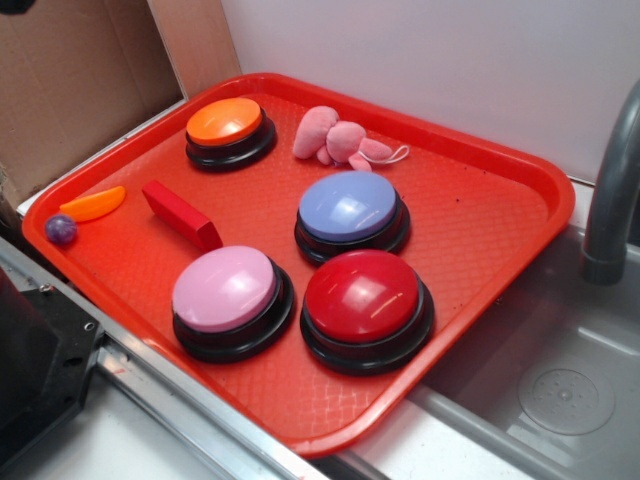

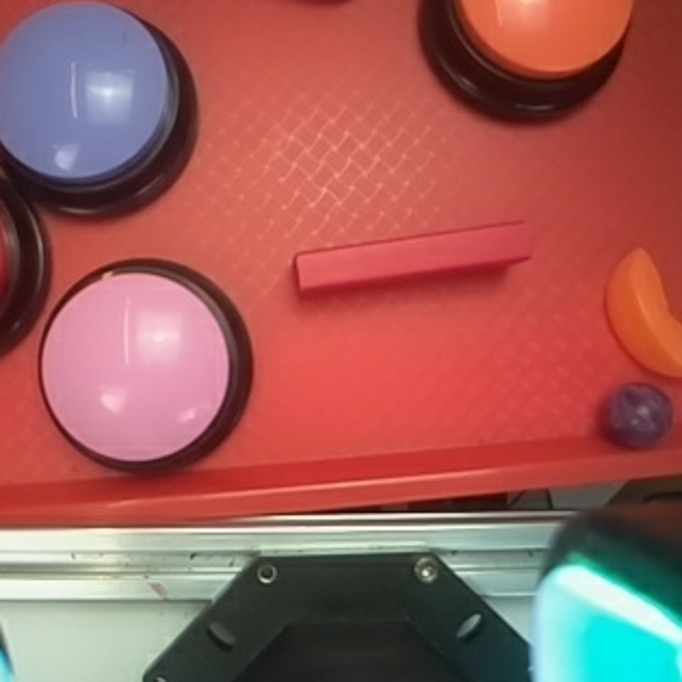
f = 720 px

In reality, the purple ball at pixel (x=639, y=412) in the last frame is 2.6cm wide.
